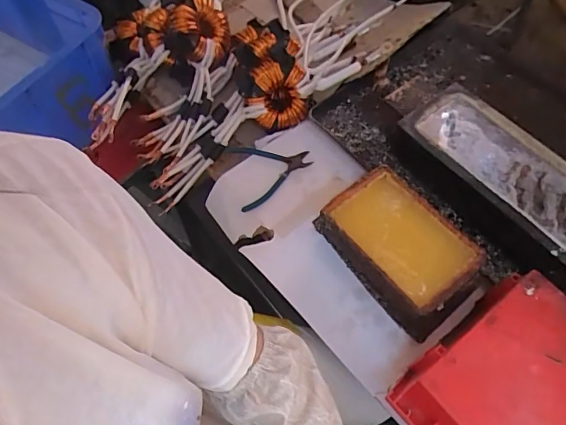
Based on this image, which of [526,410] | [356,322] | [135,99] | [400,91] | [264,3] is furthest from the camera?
[264,3]

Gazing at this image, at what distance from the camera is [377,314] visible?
62.3cm

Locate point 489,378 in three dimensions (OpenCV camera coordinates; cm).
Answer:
(22.1, 17.7, 47.6)

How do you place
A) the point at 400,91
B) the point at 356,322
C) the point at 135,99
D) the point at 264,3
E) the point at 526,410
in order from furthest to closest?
the point at 264,3
the point at 135,99
the point at 400,91
the point at 356,322
the point at 526,410

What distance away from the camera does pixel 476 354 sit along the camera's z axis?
487 mm

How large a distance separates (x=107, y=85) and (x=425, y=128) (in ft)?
1.799

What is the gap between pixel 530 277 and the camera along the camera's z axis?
53.5 cm

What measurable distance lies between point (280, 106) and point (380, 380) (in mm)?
489

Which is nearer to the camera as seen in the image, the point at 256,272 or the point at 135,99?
the point at 256,272

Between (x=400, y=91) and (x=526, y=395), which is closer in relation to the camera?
(x=526, y=395)

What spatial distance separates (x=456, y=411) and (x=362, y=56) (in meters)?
0.584

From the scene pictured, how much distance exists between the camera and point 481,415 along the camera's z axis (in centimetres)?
45.8

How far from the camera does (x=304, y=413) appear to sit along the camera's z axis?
1.196ft

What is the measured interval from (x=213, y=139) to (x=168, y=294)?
52.5 cm

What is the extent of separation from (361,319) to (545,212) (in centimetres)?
29.1

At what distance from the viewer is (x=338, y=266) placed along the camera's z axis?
2.156ft

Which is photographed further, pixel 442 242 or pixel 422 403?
pixel 442 242

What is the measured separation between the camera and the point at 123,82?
2.533 ft

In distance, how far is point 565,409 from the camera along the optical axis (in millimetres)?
458

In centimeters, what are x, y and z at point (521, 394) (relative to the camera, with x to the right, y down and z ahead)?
(25.1, 19.2, 46.8)

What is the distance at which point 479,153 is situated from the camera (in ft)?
2.179

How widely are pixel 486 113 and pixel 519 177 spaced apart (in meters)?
0.119

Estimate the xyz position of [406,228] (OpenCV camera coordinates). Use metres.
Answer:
(0.180, 0.023, 0.645)
